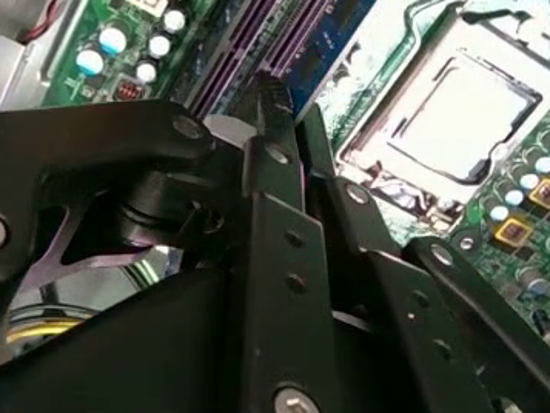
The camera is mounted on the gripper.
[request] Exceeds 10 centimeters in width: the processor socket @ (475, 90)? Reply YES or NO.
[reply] NO
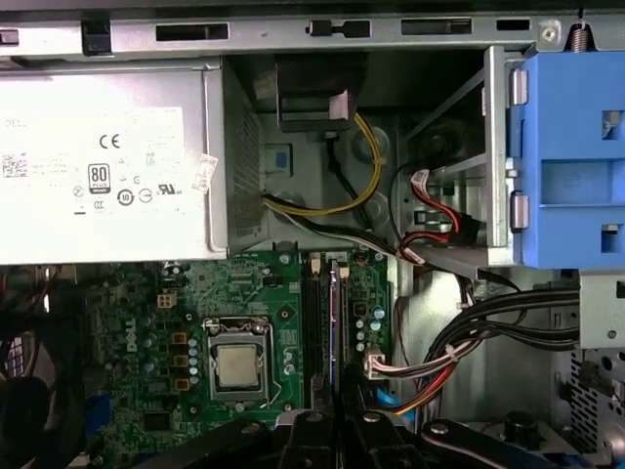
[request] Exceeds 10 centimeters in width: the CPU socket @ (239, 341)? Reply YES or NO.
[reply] NO
